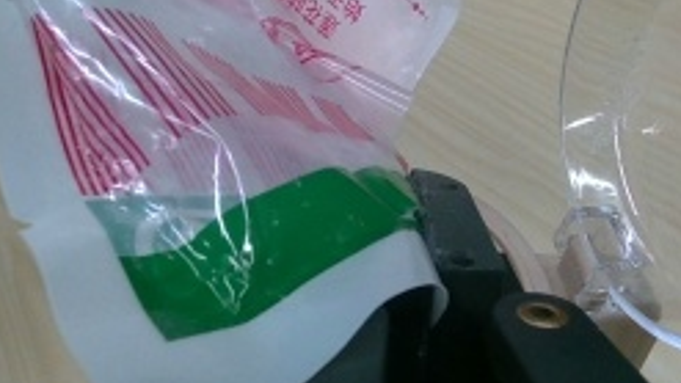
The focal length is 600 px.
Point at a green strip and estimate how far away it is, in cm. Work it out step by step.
Location: (208, 285)
Opposite edges: (253, 197), (293, 291)
Span in the image = sqrt((293 - 253)^2 + (291 - 197)^2) = 102 px
True span ≈ 1.3 cm
Distance from the camera = focal length * true span / span in the image = 600 * 1.3 / 102 = 7.6 cm
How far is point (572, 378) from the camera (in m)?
0.06
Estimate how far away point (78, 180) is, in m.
0.07
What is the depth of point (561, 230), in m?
0.14
